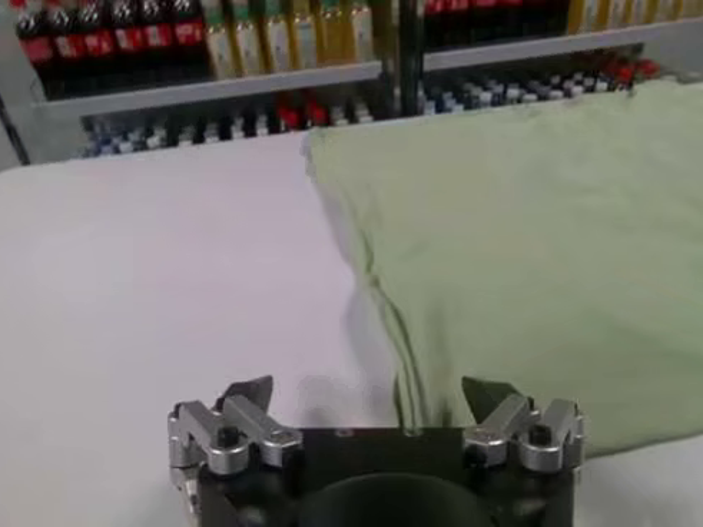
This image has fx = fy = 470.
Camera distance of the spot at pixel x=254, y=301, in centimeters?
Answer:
33.1 cm.
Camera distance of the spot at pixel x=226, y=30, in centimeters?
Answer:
117.4 cm.
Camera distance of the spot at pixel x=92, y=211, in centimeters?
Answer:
46.2 cm.
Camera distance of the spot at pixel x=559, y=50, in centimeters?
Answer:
131.6 cm.
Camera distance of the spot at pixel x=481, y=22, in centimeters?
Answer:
127.6 cm.
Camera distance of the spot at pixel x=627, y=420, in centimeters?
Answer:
23.4 cm.
